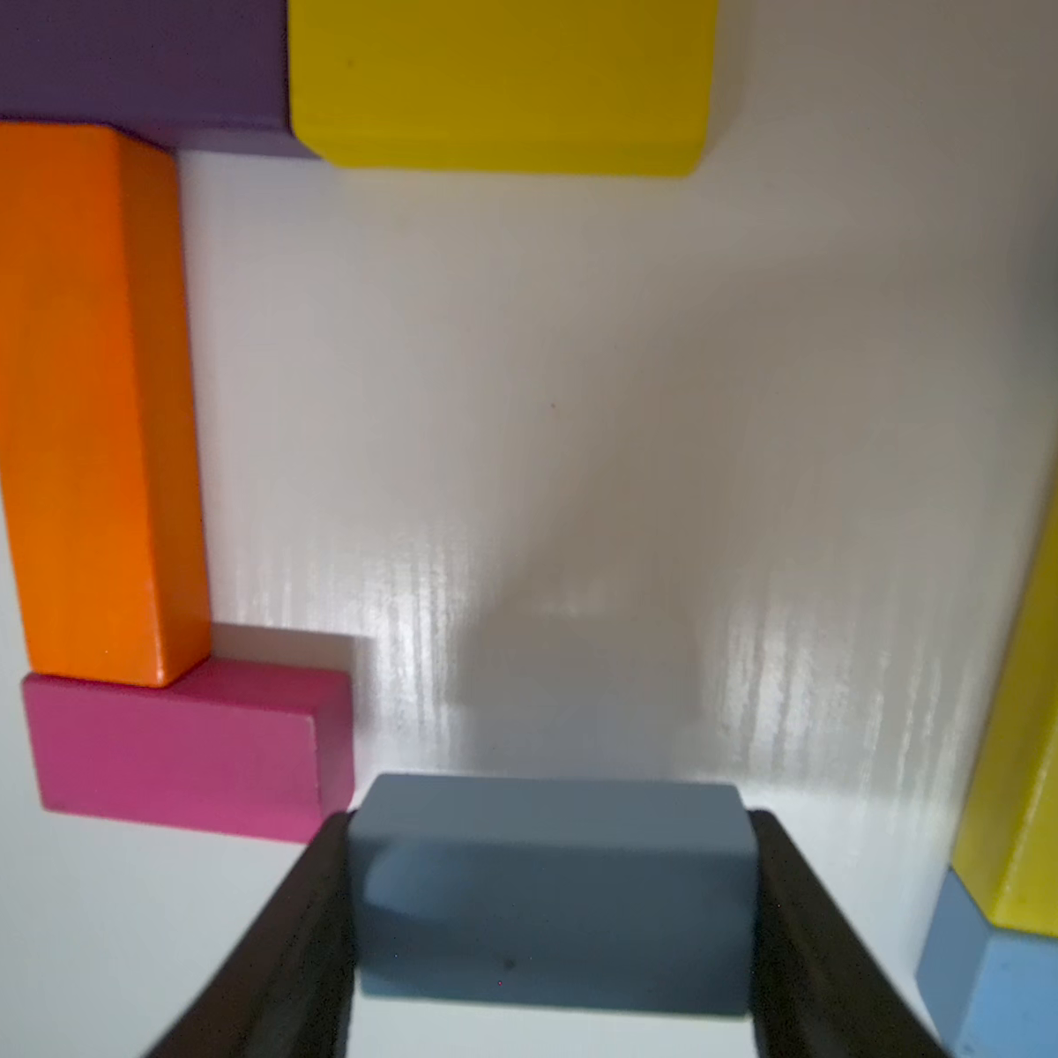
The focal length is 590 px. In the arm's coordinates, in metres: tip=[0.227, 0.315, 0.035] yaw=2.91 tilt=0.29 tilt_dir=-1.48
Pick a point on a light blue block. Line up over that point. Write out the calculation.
Light blue block: pixel (553, 899)
Spot straight below the gripper: (541, 860)
Gap right in the image ≈ 0.003 m
Gap up in the image ≈ 0.006 m, ignoring height (the point only appears below the landing spot because of the viewpoint)
Image right, in the arm's axes = (cos(yaw), sin(yaw)) = (cos(2.91), sin(2.91)) = (-0.973, 0.230)
Image up, in the arm's axes = (-sin(yaw), cos(yaw)) = (-0.230, -0.973)
Move = gap right * image right + gap up * image up = 0.003 * (-0.973, 0.230) + 0.006 * (-0.230, -0.973) = (-0.004, -0.005) m
Goal = tip + move = (0.227, 0.315) + (-0.004, -0.005) = (0.223, 0.310) m
Length of the move = sqrt((-0.004)^2 + (-0.005)^2) = 0.006 m
Lined up before moving (within 0.02 m)? 0.006 < 0.02, so yes
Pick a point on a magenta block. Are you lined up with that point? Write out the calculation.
Magenta block: pixel (184, 750)
Spot straight below the gripper: (541, 860)
Gap right in the image ≈ -0.074 m
Gap up in the image ≈ 0.003 m
Image right, in the arm's axes = (cos(yaw), sin(yaw)) = (cos(2.91), sin(2.91)) = (-0.973, 0.230)
Image up, in the arm's axes = (-sin(yaw), cos(yaw)) = (-0.230, -0.973)
Move = gap right * image right + gap up * image up = -0.074 * (-0.973, 0.230) + 0.003 * (-0.230, -0.973) = (0.071, -0.020) m
Goal = tip + move = (0.227, 0.315) + (0.071, -0.020) = (0.298, 0.295) m
Length of the move = sqrt(0.071^2 + (-0.020)^2) = 0.074 m
Lined up (within 0.02 m)? 0.074 >= 0.02, so no
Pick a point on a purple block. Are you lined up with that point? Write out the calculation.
Purple block: pixel (98, 64)
Spot straight below the gripper: (541, 860)
Gap right in the image ≈ -0.074 m
Gap up in the image ≈ 0.116 m
Image right, in the arm's axes = (cos(yaw), sin(yaw)) = (cos(2.91), sin(2.91)) = (-0.973, 0.230)
Image up, in the arm's axes = (-sin(yaw), cos(yaw)) = (-0.230, -0.973)
Move = gap right * image right + gap up * image up = -0.074 * (-0.973, 0.230) + 0.116 * (-0.230, -0.973) = (0.045, -0.130) m
Goal = tip + move = (0.227, 0.315) + (0.045, -0.130) = (0.272, 0.185) m
Length of the move = sqrt(0.045^2 + (-0.130)^2) = 0.138 m
Lined up (within 0.02 m)? 0.138 >= 0.02, so no
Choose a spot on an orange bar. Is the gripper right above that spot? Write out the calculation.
Orange bar: pixel (83, 393)
Spot straight below the gripper: (541, 860)
Gap right in the image ≈ -0.083 m
Gap up in the image ≈ 0.069 m
Image right, in the arm's axes = (cos(yaw), sin(yaw)) = (cos(2.91), sin(2.91)) = (-0.973, 0.230)
Image up, in the arm's axes = (-sin(yaw), cos(yaw)) = (-0.230, -0.973)
Move = gap right * image right + gap up * image up = -0.083 * (-0.973, 0.230) + 0.069 * (-0.230, -0.973) = (0.065, -0.086) m
Goal = tip + move = (0.227, 0.315) + (0.065, -0.086) = (0.292, 0.229) m
Length of the move = sqrt(0.065^2 + (-0.086)^2) = 0.108 m
Lined up (within 0.02 m)? 0.108 >= 0.02, so no
